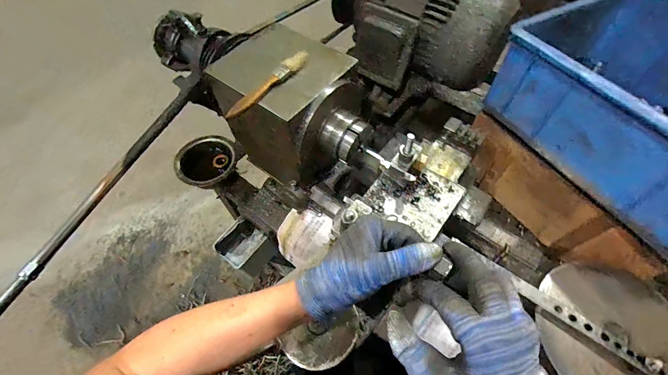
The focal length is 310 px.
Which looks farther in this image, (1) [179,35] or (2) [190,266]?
(2) [190,266]

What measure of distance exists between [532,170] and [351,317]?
0.406 meters

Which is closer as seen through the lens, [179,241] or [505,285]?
[505,285]

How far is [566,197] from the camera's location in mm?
508

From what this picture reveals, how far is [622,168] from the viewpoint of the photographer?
41.1cm

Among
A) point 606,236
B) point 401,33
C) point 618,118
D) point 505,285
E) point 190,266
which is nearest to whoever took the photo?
point 505,285

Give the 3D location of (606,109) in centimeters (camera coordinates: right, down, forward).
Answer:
(34.8, -10.0, 39.8)

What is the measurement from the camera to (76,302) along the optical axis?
1.316 meters

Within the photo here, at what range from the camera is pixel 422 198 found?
444 millimetres

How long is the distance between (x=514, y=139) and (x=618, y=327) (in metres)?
0.304

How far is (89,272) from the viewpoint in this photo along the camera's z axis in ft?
4.520

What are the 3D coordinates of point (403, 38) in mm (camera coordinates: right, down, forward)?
(129, -276, 575)

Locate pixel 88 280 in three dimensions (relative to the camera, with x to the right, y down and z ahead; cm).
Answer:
(-105.7, 40.2, 134.1)

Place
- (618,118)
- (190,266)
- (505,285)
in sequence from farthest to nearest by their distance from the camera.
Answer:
(190,266) > (618,118) > (505,285)

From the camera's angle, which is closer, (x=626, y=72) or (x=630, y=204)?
(x=630, y=204)

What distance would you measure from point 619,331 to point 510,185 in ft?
0.913

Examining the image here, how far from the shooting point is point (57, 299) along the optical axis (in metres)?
1.290

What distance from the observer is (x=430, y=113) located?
92.7 cm

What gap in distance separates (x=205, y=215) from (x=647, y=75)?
1.575 m

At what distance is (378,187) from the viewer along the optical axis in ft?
1.485

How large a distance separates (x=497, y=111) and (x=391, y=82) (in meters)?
0.204

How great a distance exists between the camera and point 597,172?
441 mm

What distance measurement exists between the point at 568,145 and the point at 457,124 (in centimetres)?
16.1
